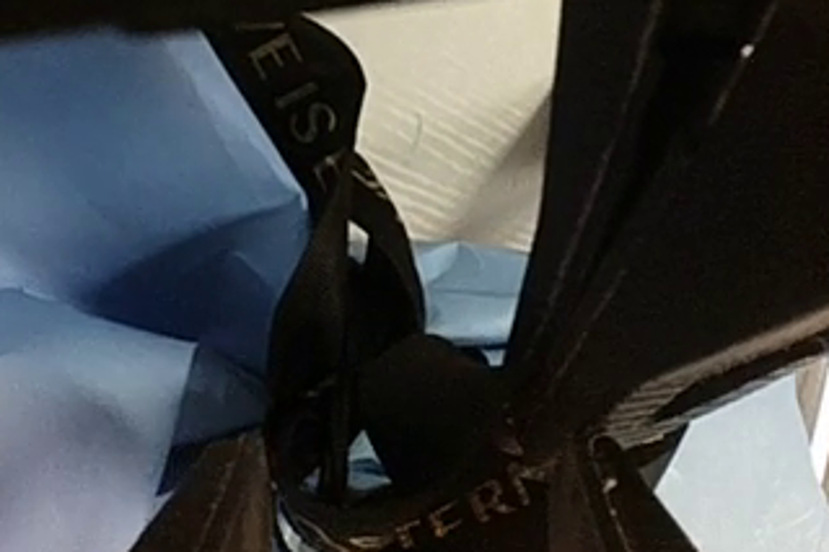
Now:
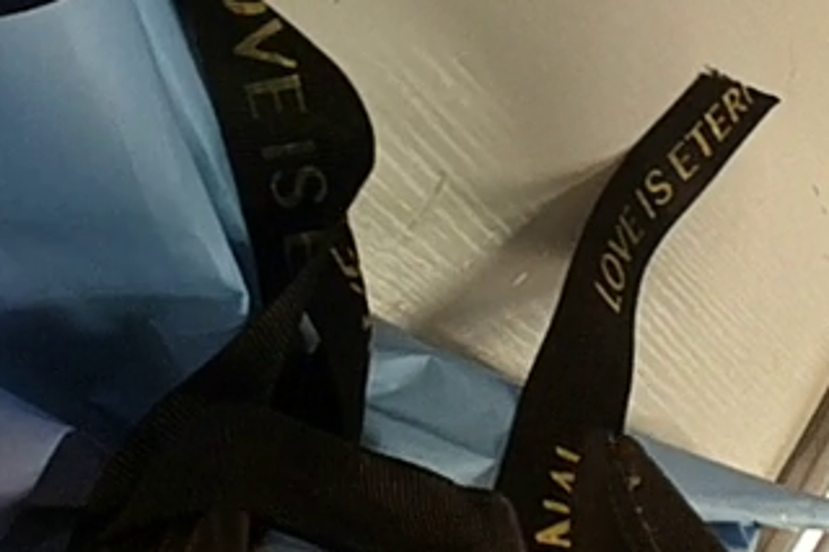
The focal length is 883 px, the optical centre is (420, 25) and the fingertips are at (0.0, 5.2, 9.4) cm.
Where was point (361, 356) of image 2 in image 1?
[405, 247]
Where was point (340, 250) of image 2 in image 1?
[359, 171]
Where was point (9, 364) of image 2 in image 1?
[130, 307]
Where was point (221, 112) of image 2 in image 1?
[239, 82]
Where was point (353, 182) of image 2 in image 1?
[354, 106]
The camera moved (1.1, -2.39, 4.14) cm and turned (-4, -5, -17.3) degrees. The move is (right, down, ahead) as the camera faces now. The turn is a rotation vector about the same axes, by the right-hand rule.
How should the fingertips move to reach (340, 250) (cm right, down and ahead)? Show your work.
Same point in image 1: (359, 171)
Lens distortion: small
With the camera's turn undone = (359, 171) rotated by (4, 5, 17.3) degrees = (404, 96)
Parallax in y = 96 − 250 = -154 px
Pixels from centre = 96 − 25 = 71 px
Depth = (focal length × move down − pixels from centre × move ahead) / parallax = (883 × (-2.39) − 71 × 4.14) / (-154) = (-2110.37 − 293.94) / (-154) = -2404.31 / (-154) = 15.6 cm
Right of the camera ≈ -1.5 cm
Down from the camera ≈ 4.1 cm
Offset = (right, down, depth) − fingertips = (-1.5, 4.1, 15.6) − (0.0, 5.2, 9.4) = (-1.5, -1.1, 6.2) cm
Would the fingertips close on that exact spot? no
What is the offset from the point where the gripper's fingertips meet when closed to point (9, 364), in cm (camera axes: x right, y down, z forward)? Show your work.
Same point in image 1: (130, 307)
Lens distortion: too large to triangulate
Depth by eye ≈ 11.4 cm
Right of the camera ≈ -6.1 cm
Down from the camera ≈ 5.0 cm
Offset = (right, down, depth) − fingertips = (-6.1, 5.0, 11.4) − (0.0, 5.2, 9.4) = (-6.1, -0.2, 2.0) cm
Would the fingertips close on that exact spot? no
